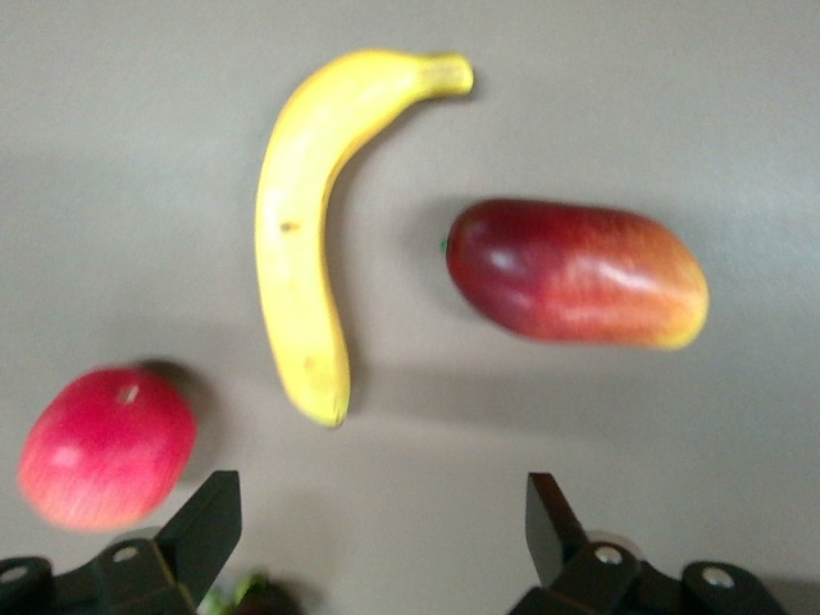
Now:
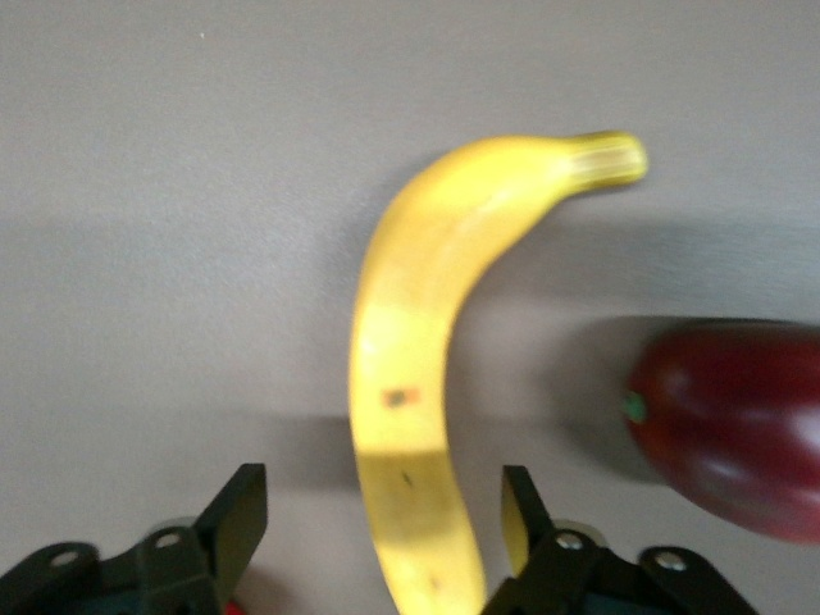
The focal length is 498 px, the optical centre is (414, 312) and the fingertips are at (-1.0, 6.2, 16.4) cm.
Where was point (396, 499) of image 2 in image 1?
[284, 300]
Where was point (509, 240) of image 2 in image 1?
[374, 127]
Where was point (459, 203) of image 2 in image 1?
[336, 94]
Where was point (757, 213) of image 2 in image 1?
[555, 124]
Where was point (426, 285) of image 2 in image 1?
[310, 151]
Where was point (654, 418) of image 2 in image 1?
[456, 253]
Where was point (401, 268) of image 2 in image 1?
[294, 138]
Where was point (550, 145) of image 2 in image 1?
[404, 57]
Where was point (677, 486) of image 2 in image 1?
[476, 306]
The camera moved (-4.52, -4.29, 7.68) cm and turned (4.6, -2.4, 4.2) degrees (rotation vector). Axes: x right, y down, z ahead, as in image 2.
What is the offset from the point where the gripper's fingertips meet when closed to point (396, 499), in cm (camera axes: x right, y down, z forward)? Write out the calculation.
In image 1: (284, 300)
Lens distortion: small
Without the rotation = (284, 300) rotated by (-4.6, 2.4, -4.2) degrees = (307, 349)
Disparity in y = 349 - 499 = -150 px
Pixels from centre = 349 - 312 = 37 px
Depth = (focal length · move down - pixels from centre · move ahead) / disparity = (498 · (-4.29) - 37 · 7.68) / (-150) = (-2136.42 - 284.16) / (-150) = -2420.58 / (-150) = 16.1 cm
Right of the camera = (x - centre x) · depth / focal length = (396 - 414) · 16.1 / 498 = -0.6 cm
Down from the camera = (y - centre y) · depth / focal length = (499 - 312) · 16.1 / 498 = 6.0 cm
Offset = (right, down, depth) - fingertips = (-0.6, 6.0, 16.1) - (-1.0, 6.2, 16.4) = (0.4, -0.2, -0.3) cm
Between the fingers? yes
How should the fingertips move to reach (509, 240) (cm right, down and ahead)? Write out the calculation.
In image 1: (374, 127)
Lens distortion: small
Without the rotation = (374, 127) rotated by (-4.6, 2.4, -4.2) degrees = (384, 174)
Disparity in x = 384 - 509 = -125 px
Pixels from centre = 384 - 414 = -30 px
Depth = (focal length · move right - pixels from centre · move ahead) / disparity = (498 · (-4.52) - (-30) · 7.68) / (-125) = (-2250.96 - (-230.4)) / (-125) = -2020.56 / (-125) = 16.2 cm
Right of the camera = (x - centre x) · depth / focal length = (509 - 414) · 16.2 / 498 = 3.1 cm
Down from the camera = (y - centre y) · depth / focal length = (240 - 312) · 16.2 / 498 = -2.3 cm
Offset = (right, down, depth) - fingertips = (3.1, -2.3, 16.2) - (-1.0, 6.2, 16.4) = (4.1, -8.5, -0.2) cm
Between the fingers? no
